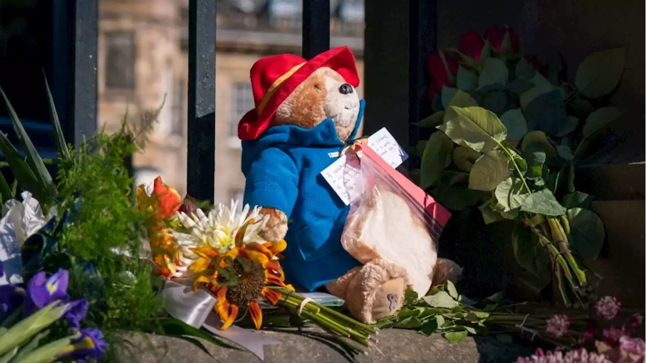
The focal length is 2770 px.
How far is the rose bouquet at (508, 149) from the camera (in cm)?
290.8
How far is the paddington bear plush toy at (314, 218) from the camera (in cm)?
289.7
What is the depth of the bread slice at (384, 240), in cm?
288.9
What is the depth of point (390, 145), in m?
2.960
